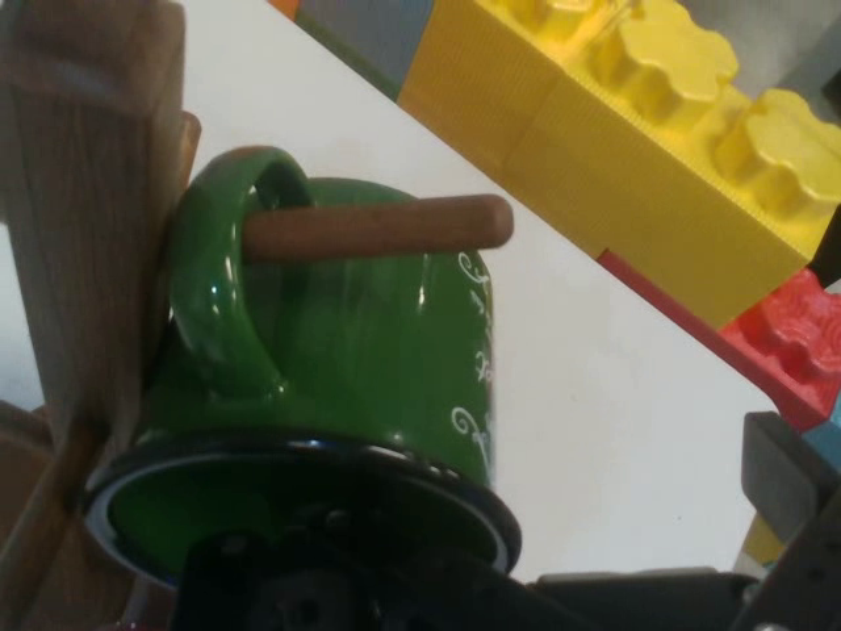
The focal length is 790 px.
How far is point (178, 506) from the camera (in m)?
0.171
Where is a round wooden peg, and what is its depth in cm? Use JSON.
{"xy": [383, 226], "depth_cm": 13.4}
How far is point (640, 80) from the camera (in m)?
0.758
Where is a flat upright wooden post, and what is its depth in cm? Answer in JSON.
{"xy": [78, 224], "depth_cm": 12.7}
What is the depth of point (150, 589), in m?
0.253
